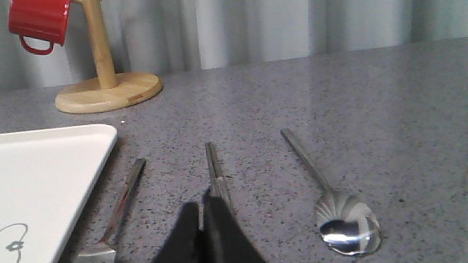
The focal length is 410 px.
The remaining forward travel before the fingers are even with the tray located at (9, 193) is 210 mm.
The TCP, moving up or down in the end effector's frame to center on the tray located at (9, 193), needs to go 114 mm down.
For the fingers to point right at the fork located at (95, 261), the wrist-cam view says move down.
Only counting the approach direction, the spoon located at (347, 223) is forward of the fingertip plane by 120 mm.
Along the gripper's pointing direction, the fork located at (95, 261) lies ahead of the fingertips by 102 mm.
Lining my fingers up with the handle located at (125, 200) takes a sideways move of 59 mm left.
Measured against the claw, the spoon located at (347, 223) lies right.
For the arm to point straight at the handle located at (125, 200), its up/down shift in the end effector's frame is 103 mm down.
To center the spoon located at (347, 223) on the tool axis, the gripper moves 89 mm right and 81 mm down.
